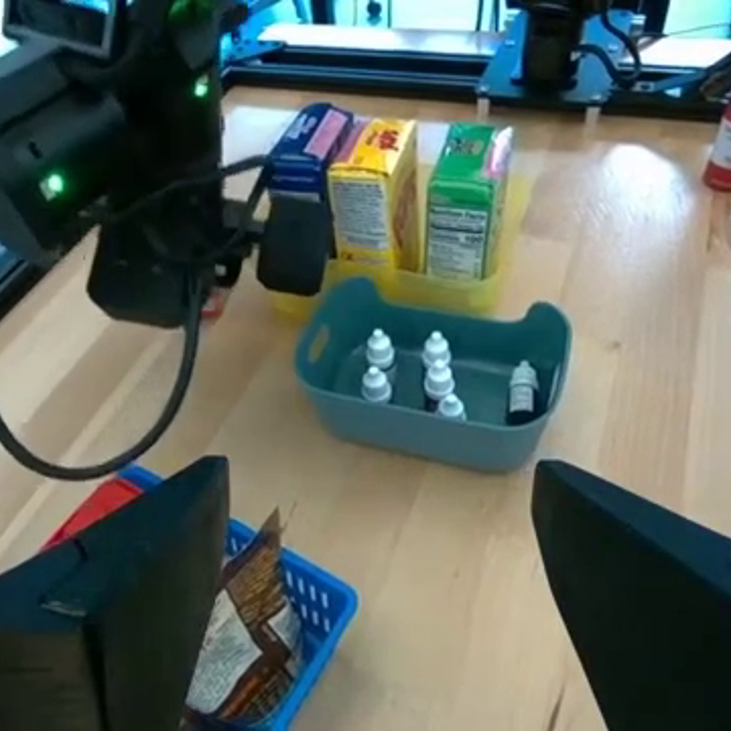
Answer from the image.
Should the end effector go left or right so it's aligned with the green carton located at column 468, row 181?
Looks like right.
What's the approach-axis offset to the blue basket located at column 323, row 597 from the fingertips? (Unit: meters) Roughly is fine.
0.16 meters more.
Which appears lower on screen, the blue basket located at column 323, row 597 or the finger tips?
In the shot, the blue basket located at column 323, row 597 appears lower than the finger tips.
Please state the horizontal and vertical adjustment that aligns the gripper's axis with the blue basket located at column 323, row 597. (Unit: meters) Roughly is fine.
Move 0.01 meters left and 0.15 meters down.
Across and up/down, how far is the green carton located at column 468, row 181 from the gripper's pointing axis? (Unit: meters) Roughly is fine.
You'd move 0.08 meters right and 0.03 meters up.
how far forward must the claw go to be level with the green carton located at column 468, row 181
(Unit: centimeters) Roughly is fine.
Still 30 centimeters.
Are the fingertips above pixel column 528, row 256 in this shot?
No.
